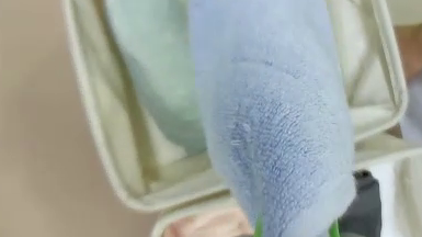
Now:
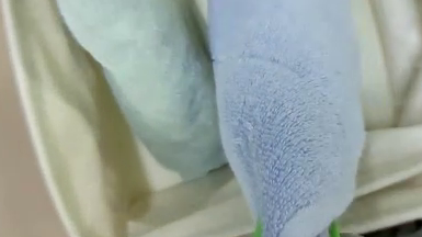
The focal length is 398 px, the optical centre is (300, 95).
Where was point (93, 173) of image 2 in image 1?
[129, 143]
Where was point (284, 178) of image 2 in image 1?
moved
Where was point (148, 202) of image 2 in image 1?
[158, 170]
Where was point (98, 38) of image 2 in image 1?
[145, 43]
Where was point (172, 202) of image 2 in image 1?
[179, 168]
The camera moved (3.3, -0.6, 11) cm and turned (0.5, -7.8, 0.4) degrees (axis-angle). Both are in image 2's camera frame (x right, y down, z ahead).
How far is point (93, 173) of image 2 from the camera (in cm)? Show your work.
Match in image 1: (129, 143)
Lens distortion: too large to triangulate
Depth ≈ 24.1 cm
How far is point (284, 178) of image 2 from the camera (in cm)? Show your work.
Match in image 1: it moved, so can't triangulate
Depth ≈ 11.4 cm
